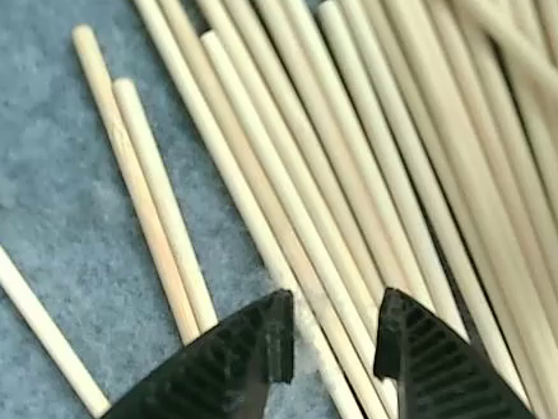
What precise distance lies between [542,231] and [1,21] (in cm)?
15.8

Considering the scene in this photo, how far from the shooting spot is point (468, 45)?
0.151 m

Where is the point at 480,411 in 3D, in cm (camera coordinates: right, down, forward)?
(3.1, 3.1, 8.8)

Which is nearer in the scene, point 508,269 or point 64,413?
point 508,269

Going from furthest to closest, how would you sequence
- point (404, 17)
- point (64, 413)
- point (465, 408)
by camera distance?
point (64, 413), point (404, 17), point (465, 408)

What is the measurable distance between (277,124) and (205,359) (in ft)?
0.247

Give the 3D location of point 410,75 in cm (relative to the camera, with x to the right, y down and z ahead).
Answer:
(3.6, -3.6, 15.3)

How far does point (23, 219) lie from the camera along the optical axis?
0.555 feet

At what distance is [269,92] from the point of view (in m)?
0.157

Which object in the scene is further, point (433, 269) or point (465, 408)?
point (433, 269)

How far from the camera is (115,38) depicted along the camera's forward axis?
160mm

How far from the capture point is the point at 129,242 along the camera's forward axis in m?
0.169

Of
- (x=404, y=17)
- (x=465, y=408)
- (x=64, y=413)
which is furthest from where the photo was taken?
(x=64, y=413)

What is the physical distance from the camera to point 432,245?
16.1cm

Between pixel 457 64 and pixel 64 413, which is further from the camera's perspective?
pixel 64 413

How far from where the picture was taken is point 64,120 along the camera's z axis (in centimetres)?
16.3

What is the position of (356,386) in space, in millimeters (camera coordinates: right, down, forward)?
(23, 53, 171)

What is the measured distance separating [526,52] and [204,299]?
0.367 feet

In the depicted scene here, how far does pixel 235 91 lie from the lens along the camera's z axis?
0.511 ft

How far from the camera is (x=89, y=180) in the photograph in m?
0.166

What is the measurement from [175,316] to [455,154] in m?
0.092

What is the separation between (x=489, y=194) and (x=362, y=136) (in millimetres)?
39

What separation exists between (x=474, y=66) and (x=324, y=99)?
0.138 ft
